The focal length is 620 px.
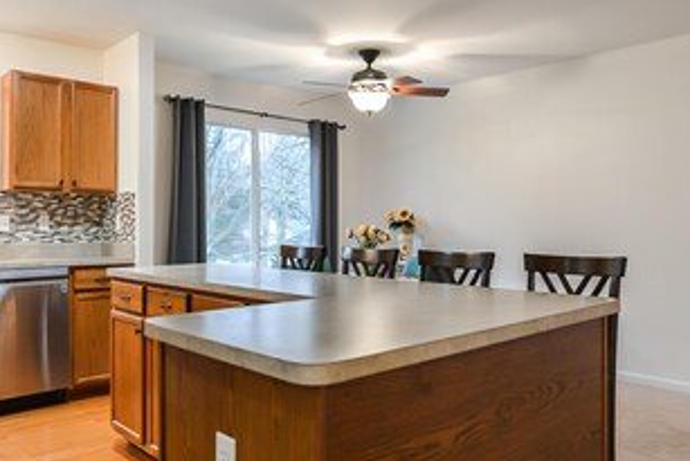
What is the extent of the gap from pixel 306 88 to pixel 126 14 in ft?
8.50

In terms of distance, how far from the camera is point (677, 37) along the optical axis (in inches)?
179

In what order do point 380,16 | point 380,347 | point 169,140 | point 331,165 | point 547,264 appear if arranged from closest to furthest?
point 380,347
point 547,264
point 380,16
point 169,140
point 331,165

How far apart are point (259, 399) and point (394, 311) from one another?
633 mm

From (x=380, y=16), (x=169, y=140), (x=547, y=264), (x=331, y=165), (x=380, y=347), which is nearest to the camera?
(x=380, y=347)

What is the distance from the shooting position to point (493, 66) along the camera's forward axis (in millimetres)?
5354

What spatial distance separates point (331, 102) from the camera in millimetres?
6781

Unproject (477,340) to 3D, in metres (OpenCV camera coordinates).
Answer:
(0.30, 0.25, 1.37)

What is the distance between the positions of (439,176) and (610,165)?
170 cm

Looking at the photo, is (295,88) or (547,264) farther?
(295,88)

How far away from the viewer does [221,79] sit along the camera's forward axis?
5.90 metres

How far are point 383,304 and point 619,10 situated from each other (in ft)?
10.3

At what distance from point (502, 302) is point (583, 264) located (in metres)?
0.88

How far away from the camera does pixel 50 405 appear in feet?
13.1

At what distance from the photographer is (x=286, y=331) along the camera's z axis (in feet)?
4.47

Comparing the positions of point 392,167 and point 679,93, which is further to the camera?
point 392,167

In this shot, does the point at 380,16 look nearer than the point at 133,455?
No

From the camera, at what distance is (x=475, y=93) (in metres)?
5.84

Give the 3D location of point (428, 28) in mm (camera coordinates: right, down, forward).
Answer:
(575, -1386, 4321)

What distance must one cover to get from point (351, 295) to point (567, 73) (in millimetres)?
3872

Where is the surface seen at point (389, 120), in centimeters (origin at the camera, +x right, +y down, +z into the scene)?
(48, -116, 665)

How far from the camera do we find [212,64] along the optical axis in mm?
5405

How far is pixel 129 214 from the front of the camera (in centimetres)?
452
